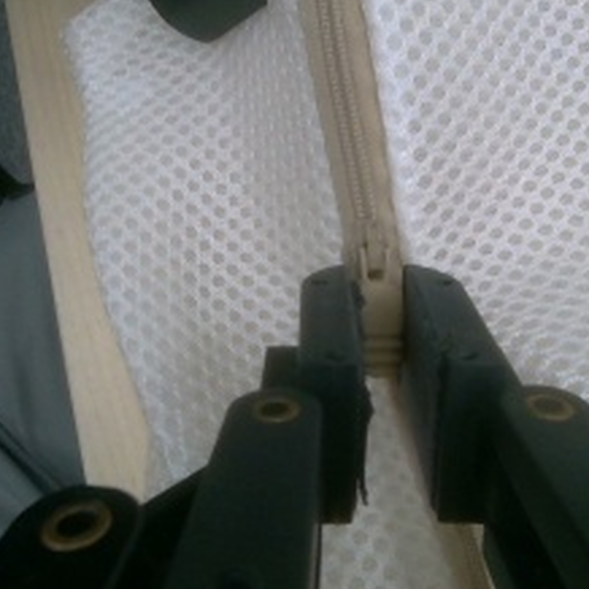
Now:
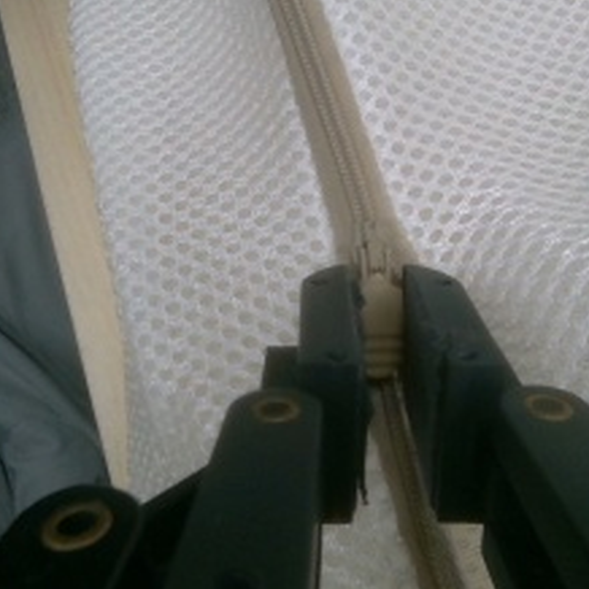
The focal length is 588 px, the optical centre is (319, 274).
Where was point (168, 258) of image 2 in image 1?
hidden
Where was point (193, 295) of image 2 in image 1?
hidden
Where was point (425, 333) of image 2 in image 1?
on the gripper
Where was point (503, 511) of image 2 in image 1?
on the gripper
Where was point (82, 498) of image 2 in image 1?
on the gripper
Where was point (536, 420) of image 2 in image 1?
on the gripper
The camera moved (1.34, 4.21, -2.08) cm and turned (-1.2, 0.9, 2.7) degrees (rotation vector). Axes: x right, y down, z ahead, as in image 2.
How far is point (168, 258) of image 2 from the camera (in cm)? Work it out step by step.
Match in image 1: hidden, so can't triangulate
Estimated depth ≈ 11.7 cm
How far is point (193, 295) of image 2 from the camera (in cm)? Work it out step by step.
Match in image 1: hidden, so can't triangulate
Estimated depth ≈ 11.3 cm
